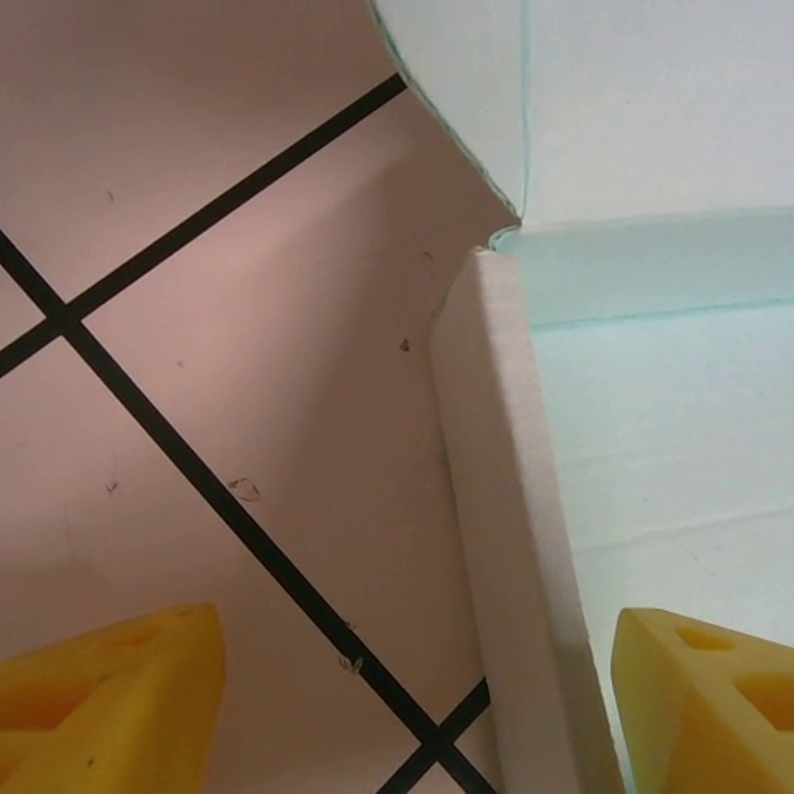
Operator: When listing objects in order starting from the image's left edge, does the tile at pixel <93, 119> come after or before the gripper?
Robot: before
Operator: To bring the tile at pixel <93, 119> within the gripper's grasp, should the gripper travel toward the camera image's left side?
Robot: yes
